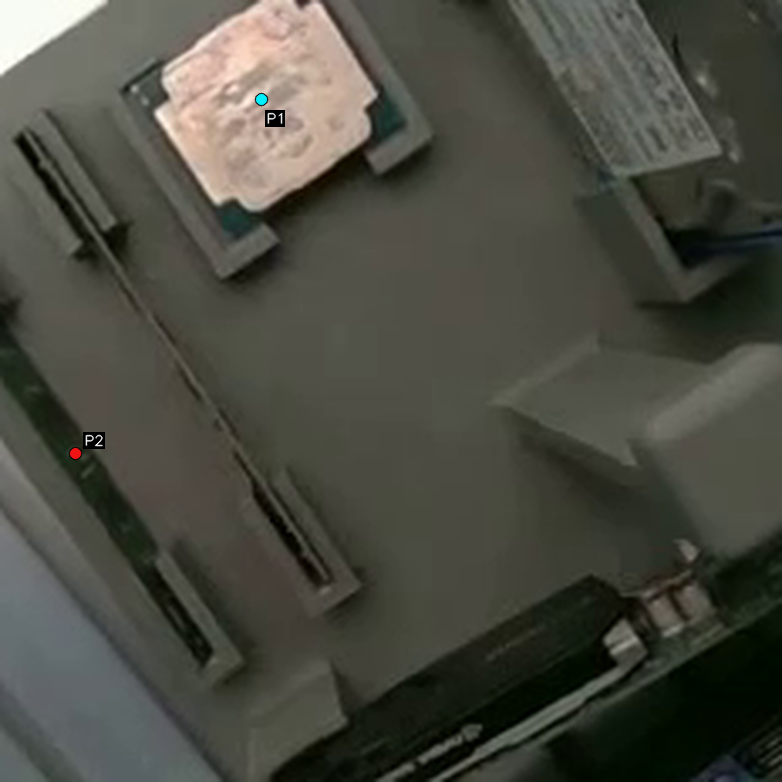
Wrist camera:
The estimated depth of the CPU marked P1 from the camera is 328 mm.
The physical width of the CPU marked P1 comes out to 50 mm.
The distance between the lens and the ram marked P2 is 341 mm.
